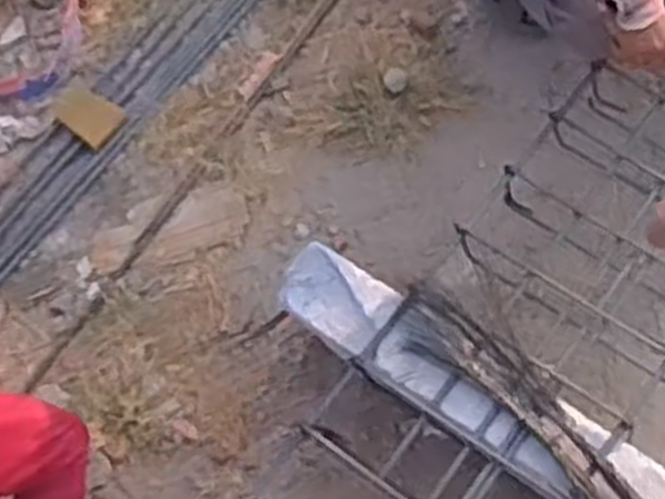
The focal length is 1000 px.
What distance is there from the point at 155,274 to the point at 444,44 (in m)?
0.604

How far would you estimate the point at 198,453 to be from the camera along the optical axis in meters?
1.508

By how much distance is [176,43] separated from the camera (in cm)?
181.0

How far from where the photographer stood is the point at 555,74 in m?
1.643

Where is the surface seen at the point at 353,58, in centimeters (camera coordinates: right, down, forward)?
(4.0, -32.1, 172.9)

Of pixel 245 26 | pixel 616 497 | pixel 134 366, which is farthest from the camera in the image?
pixel 245 26

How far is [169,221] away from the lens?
1.682 meters

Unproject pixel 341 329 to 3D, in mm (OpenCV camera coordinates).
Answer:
(15, 106, 1351)

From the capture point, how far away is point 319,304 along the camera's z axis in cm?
137.5

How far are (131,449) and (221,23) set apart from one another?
0.741 metres

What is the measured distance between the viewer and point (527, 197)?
147.3 centimetres

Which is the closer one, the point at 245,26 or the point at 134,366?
the point at 134,366

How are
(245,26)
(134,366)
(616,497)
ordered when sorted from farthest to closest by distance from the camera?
1. (245,26)
2. (134,366)
3. (616,497)

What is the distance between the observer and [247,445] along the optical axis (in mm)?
1499

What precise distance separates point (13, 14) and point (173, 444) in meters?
0.852

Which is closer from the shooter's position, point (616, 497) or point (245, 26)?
point (616, 497)

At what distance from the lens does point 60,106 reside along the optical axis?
5.856 ft

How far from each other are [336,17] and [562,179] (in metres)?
0.559

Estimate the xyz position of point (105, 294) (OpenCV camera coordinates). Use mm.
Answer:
(-345, 72, 1654)

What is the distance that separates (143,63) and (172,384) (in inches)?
22.73

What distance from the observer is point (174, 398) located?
5.074ft

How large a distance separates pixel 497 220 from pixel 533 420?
43.3 centimetres
